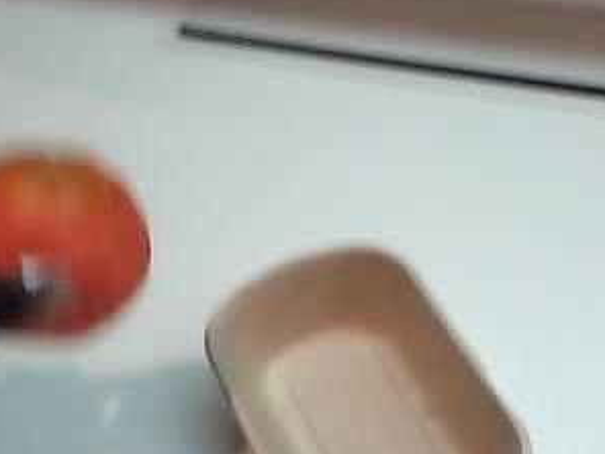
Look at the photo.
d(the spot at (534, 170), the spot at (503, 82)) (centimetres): 9
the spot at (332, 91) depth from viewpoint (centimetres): 68
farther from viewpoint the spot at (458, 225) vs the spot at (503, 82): spot at (503, 82)
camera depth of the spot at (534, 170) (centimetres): 58
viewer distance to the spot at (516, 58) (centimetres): 67
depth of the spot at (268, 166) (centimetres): 64
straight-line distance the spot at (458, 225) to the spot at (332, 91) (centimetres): 17
